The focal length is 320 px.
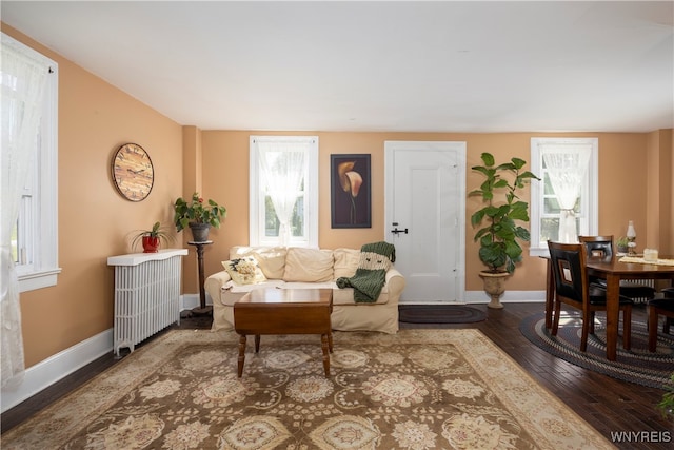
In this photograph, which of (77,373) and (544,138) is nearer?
(77,373)

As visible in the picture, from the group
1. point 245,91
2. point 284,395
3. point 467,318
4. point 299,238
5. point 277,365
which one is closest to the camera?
point 284,395

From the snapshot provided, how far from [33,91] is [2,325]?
1477 mm

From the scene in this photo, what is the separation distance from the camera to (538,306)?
14.0 ft

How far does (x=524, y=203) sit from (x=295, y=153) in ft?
9.97

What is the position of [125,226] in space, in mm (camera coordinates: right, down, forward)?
(-2072, 10, 3166)

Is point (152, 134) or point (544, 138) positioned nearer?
point (152, 134)

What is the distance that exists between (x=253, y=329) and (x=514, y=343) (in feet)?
7.95

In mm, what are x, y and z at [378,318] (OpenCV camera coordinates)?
(427, 962, 3311)

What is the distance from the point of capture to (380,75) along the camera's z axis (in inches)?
108

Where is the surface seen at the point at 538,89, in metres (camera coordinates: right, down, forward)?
(1.89, -1.27, 3.02)

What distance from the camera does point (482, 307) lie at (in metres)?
4.28

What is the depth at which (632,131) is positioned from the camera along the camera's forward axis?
14.6 ft

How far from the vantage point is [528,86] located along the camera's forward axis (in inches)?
117

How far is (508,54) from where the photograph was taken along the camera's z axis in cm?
238

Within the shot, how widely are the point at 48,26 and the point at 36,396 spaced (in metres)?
2.42

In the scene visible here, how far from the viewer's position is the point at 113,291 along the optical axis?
9.80ft

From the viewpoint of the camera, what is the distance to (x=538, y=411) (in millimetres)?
1973

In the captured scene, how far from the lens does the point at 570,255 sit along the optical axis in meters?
2.85

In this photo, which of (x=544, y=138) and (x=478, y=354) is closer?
(x=478, y=354)

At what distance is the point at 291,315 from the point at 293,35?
194 cm

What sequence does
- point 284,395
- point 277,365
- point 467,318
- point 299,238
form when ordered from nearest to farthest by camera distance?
1. point 284,395
2. point 277,365
3. point 467,318
4. point 299,238

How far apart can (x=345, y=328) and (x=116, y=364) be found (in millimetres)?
2015
